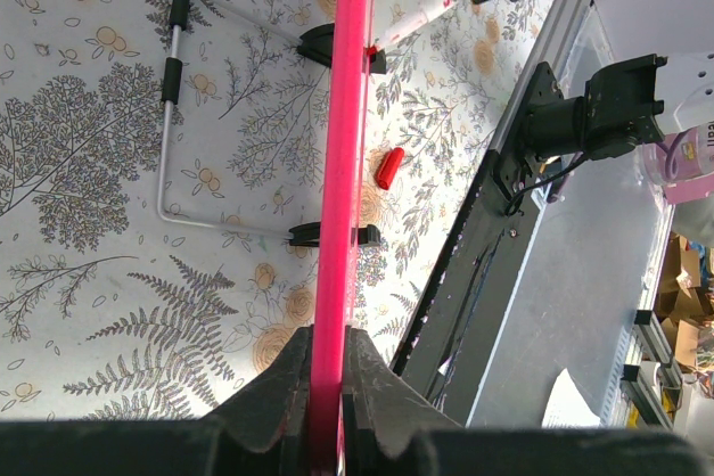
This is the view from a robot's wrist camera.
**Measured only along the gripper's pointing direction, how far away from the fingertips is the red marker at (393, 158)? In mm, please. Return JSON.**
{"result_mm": 278}

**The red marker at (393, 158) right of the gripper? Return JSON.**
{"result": true}

